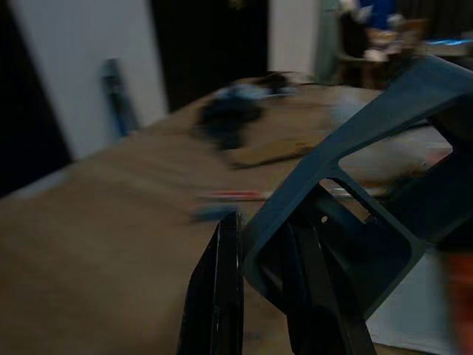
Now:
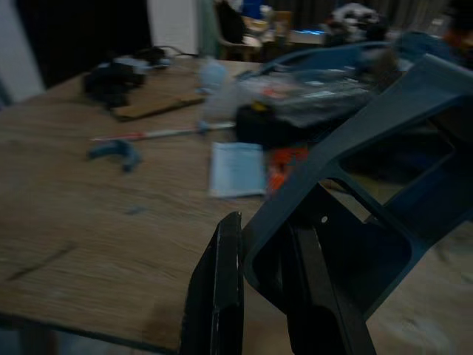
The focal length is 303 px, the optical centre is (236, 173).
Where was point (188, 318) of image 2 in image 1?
on the gripper
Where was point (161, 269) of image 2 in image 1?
out of view
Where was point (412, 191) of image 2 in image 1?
on the gripper
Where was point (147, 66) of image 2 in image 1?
[268, 94]
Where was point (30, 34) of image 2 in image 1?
[160, 56]
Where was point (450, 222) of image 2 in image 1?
on the gripper
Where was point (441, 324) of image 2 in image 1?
out of view
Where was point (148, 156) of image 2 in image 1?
hidden
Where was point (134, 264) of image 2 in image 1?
out of view
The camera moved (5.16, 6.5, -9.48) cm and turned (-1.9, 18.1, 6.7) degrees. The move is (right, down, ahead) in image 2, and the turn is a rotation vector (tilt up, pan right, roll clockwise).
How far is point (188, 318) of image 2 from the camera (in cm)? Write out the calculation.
In image 1: it moves with the camera, so can't triangulate
Estimated depth ~ 6.7 cm
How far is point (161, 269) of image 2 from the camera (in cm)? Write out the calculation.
In image 1: out of view, so can't triangulate
Estimated depth ~ 21.0 cm
